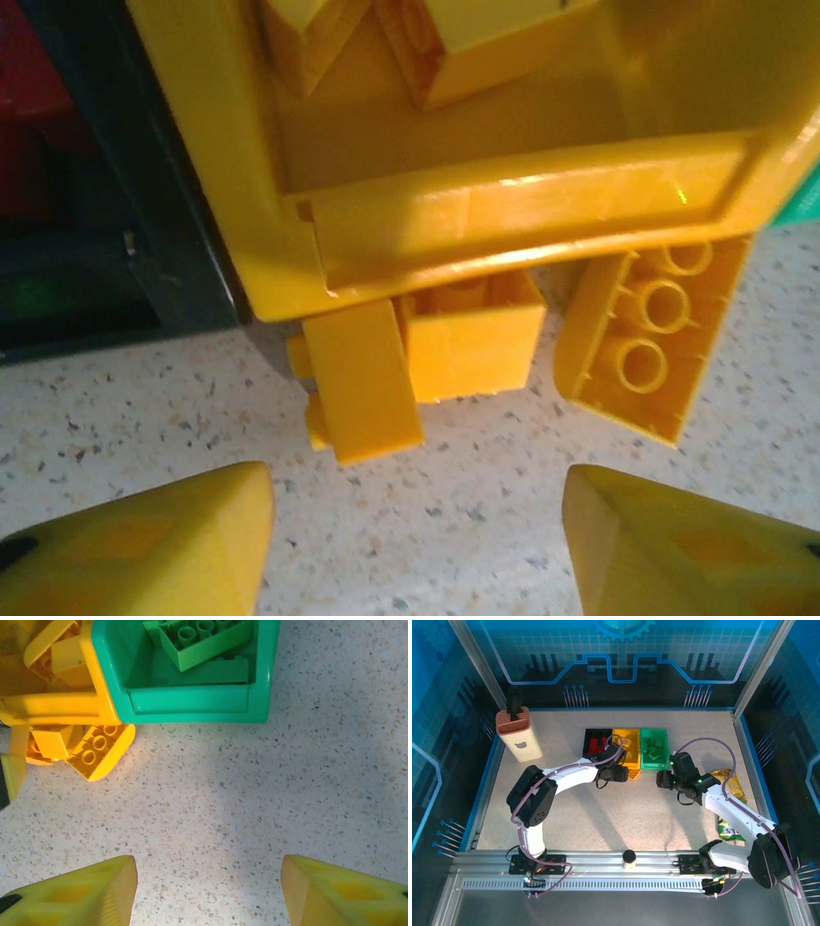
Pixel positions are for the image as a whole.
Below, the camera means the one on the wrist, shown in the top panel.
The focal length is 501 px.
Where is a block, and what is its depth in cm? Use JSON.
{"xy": [473, 340], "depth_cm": 11.2}
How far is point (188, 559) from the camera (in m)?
0.062
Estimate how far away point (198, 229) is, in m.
0.079
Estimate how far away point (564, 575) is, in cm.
14.2
